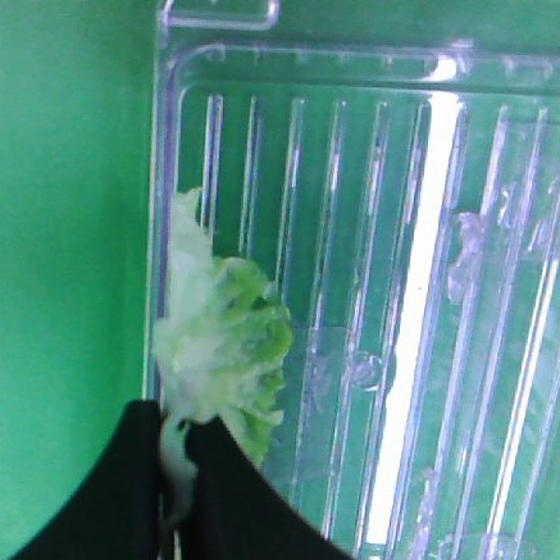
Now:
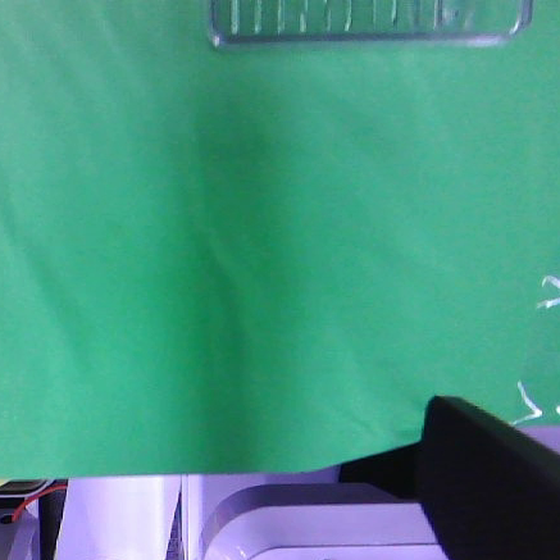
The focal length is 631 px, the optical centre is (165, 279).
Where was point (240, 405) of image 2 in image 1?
out of view
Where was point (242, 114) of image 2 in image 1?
out of view
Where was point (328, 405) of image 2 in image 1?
out of view
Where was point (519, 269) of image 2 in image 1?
out of view
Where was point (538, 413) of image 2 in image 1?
out of view
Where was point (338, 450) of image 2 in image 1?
out of view
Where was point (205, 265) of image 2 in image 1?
out of view
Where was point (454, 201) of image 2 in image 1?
out of view
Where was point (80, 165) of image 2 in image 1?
out of view
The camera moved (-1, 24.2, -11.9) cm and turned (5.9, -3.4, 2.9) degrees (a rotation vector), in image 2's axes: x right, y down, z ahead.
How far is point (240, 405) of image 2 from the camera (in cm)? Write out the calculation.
Match in image 1: out of view, so can't triangulate
Depth ≈ 34.4 cm
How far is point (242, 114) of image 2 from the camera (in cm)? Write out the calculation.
Match in image 1: out of view, so can't triangulate
Depth ≈ 31.8 cm
